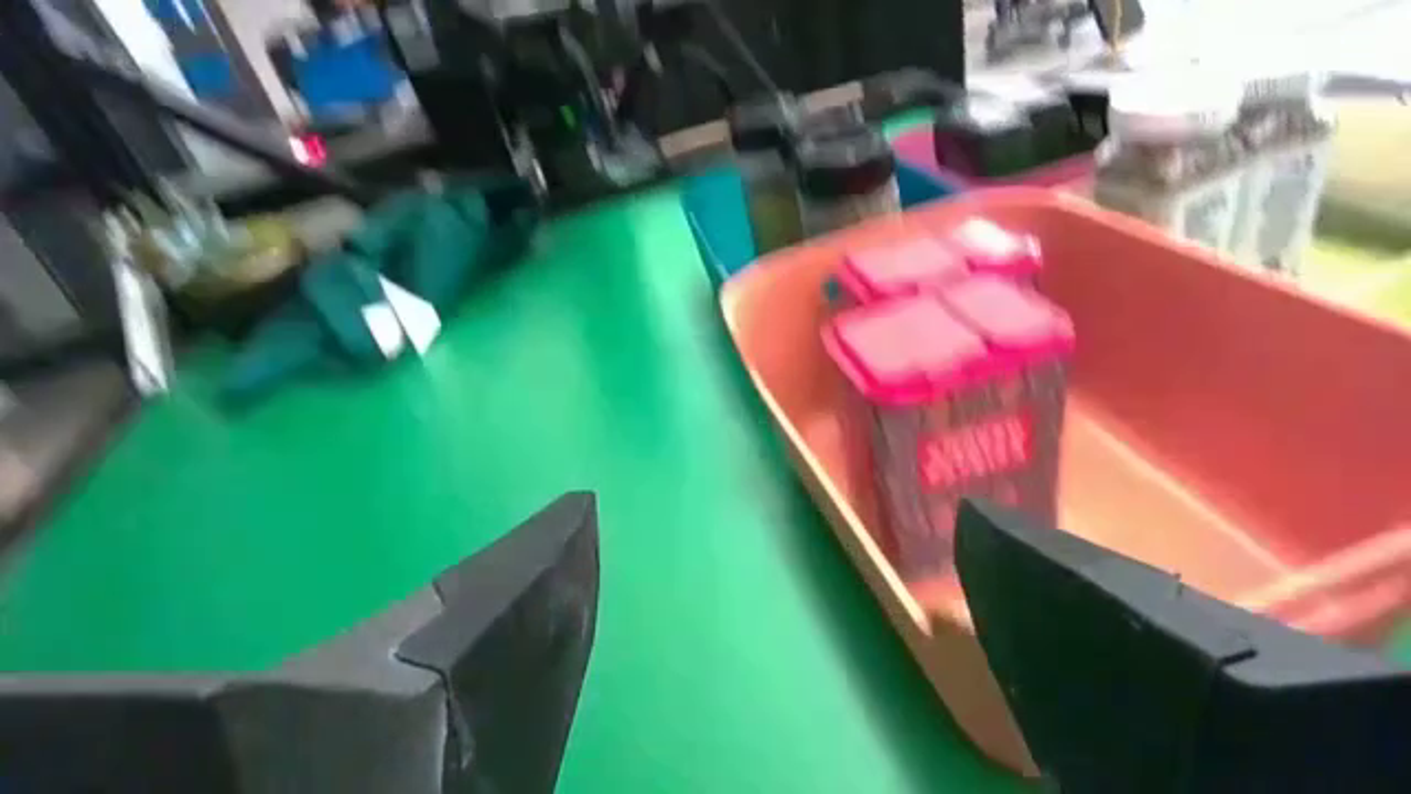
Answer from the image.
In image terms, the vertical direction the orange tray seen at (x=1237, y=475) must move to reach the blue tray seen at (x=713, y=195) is up.
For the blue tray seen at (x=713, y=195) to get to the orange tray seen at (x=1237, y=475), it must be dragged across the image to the right.
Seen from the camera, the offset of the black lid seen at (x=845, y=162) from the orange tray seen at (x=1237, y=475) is 11.5 centimetres to the left, 12.8 centimetres up and 7.6 centimetres forward.
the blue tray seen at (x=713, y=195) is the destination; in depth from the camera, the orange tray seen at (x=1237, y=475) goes farther
